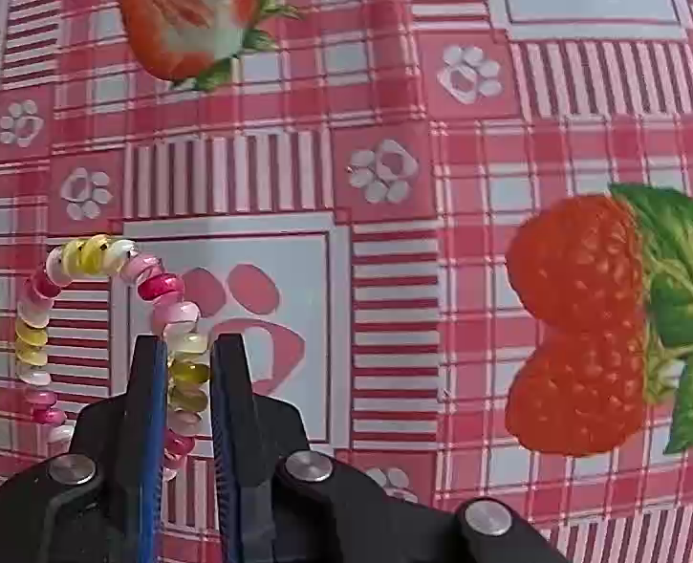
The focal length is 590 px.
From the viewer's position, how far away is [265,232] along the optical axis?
0.569 ft

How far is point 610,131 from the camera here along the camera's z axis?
0.17 m

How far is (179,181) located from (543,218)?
0.11 metres

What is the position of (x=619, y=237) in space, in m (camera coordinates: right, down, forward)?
(0.084, -0.010, 0.165)

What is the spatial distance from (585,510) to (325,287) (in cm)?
11.0

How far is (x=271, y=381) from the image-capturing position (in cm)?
17.2

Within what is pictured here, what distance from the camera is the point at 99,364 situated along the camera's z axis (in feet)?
0.58

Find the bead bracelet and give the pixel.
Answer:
[104, 330]

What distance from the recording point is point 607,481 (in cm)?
16.4

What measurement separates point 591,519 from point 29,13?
10.47 inches

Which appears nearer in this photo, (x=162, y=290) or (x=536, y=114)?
(x=162, y=290)

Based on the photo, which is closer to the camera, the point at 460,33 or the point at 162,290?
the point at 162,290

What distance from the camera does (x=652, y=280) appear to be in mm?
164

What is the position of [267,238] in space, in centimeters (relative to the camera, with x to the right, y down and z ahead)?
(-2.4, -1.3, 17.3)

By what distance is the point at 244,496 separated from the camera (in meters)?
0.08

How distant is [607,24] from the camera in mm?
165

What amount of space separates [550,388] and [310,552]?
4.38 inches

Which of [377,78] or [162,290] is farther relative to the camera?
[377,78]
